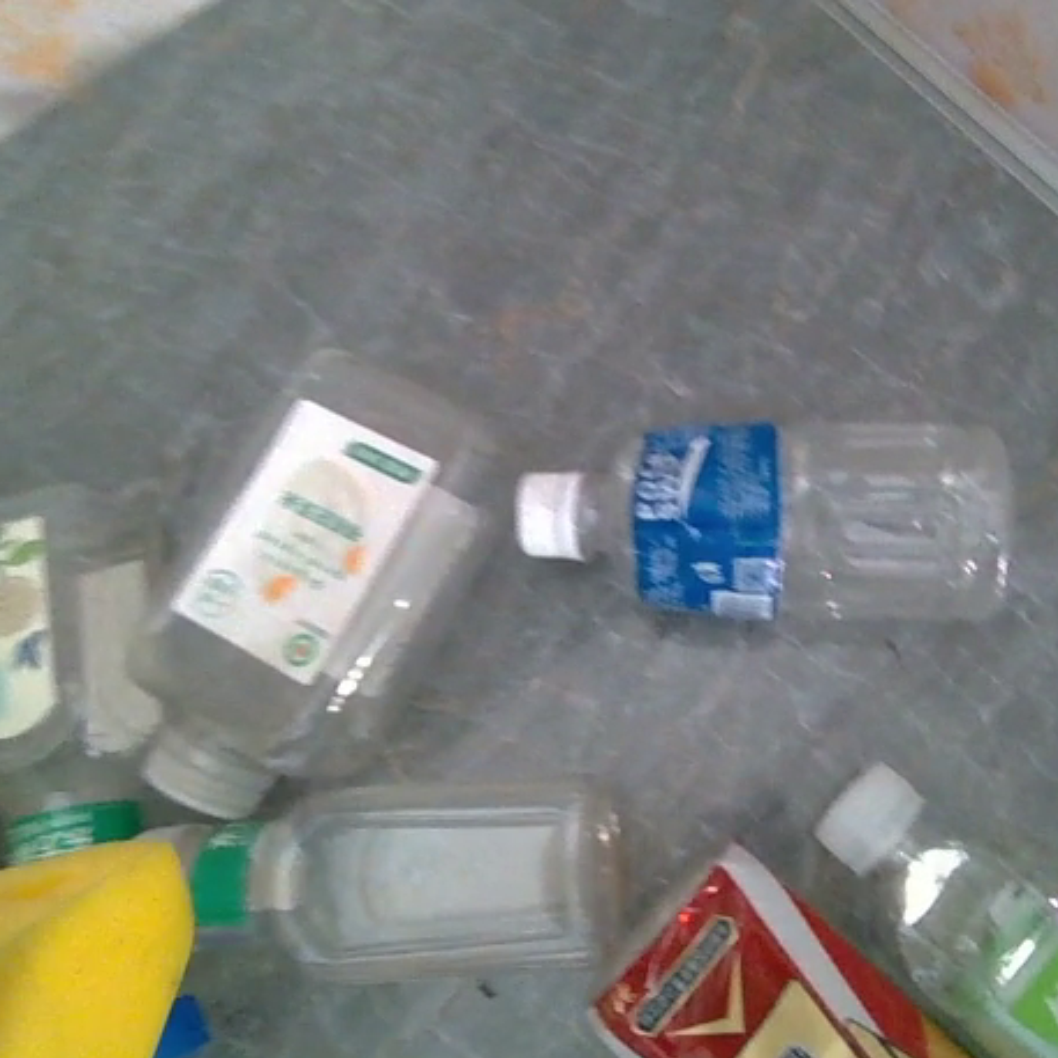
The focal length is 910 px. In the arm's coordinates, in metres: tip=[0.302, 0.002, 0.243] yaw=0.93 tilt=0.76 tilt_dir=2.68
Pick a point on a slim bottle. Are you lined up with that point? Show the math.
Slim bottle: pixel (755, 522)
Going straight down, the gripper lands at: (736, 845)
Offset right in the image ≈ 0.010 m
Offset up in the image ≈ 0.097 m
Image right, in the arm's axes = (cos(yaw), sin(yaw)) = (cos(0.93), sin(0.93)) = (0.598, 0.802)
Image up, in the arm's axes = (-sin(yaw), cos(yaw)) = (-0.802, 0.598)
Move = offset right × image right + offset up × image up = 0.010 × (0.598, 0.802) + 0.097 × (-0.802, 0.598) = (-0.072, 0.066) m
Target = tip + move = (0.302, 0.002) + (-0.072, 0.066) = (0.230, 0.068) m
Distance to move = √((-0.072)² + 0.066²) = 0.098 m
Lined up (within 0.02 m)? 0.098 ≥ 0.02, so no
